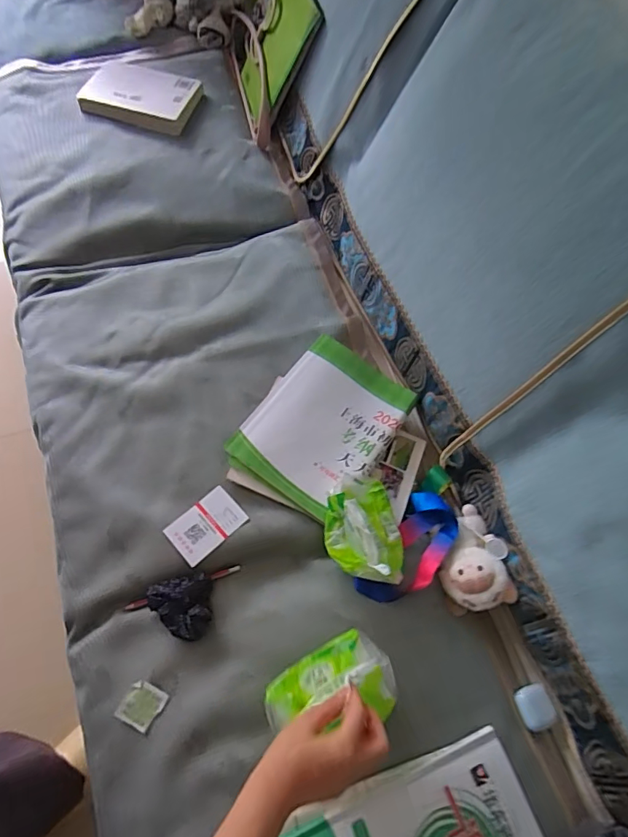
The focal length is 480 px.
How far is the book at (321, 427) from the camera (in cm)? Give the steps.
Edges: (366, 362), (274, 490)
Physical span ≈ 24.7 cm
Apparent span = √((366 - 274)² + (490 - 362)²) = 158 px
Distance = focal length · physical span / apparent span = 480 · 24.7 / 158 = 75.0 cm
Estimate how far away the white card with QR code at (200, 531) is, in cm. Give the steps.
Edges: (176, 551), (235, 501)
Physical span ≈ 11.0 cm
Apparent span = √((235 - 176)² + (551 - 501)²) = 77 px
Distance = focal length · physical span / apparent span = 480 · 11.0 / 77 = 68.6 cm
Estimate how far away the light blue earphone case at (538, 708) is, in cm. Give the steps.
Edges: (526, 685), (546, 730)
Physical span ≈ 6.4 cm
Apparent span = √((546 - 526)² + (730 - 685)²) = 49 px
Distance = focal length · physical span / apparent span = 480 · 6.4 / 49 = 62.7 cm
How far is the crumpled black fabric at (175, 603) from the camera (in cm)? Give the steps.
Edges: (192, 573), (192, 642)
Physical span ≈ 9.2 cm
Apparent span = 642 - 573 = 69 px
Distance = focal length · physical span / apparent span = 480 · 9.2 / 69 = 64.0 cm
